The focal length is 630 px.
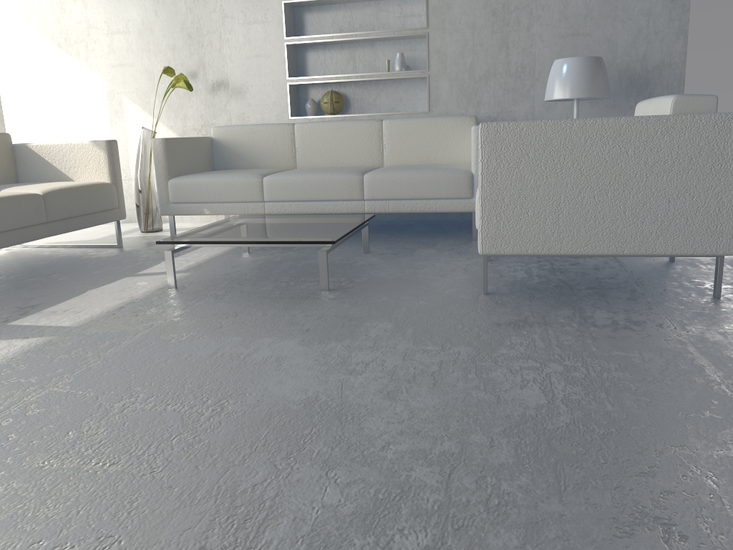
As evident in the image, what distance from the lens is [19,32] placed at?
14.8ft

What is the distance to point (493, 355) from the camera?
1643mm

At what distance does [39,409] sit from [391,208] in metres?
2.25

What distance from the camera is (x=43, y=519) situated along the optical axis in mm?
1000

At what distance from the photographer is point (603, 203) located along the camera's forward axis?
2032mm

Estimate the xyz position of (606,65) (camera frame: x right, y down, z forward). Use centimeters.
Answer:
(143, -124, 377)

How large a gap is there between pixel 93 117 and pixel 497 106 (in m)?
2.82

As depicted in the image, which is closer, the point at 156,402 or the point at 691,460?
the point at 691,460

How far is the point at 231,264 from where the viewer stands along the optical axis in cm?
296

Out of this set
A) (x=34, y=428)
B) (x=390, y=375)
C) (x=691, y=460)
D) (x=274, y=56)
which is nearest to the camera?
(x=691, y=460)

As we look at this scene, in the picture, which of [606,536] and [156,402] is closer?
[606,536]

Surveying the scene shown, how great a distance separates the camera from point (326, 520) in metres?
0.97

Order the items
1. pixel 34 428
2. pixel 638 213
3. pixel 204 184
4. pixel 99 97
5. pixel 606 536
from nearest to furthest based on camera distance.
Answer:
pixel 606 536 < pixel 34 428 < pixel 638 213 < pixel 204 184 < pixel 99 97

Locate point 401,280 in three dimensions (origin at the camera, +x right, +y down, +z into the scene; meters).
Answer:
(0.14, 0.02, 2.52)

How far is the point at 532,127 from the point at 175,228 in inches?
92.7

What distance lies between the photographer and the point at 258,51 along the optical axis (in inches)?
165

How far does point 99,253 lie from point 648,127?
2.72 meters

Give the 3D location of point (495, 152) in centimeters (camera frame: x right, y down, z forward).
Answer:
(42, -40, 207)

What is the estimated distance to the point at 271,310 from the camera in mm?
2153

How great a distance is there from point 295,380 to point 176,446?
371 mm

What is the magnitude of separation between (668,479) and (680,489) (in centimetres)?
3

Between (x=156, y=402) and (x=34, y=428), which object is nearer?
(x=34, y=428)

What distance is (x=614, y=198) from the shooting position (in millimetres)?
2023
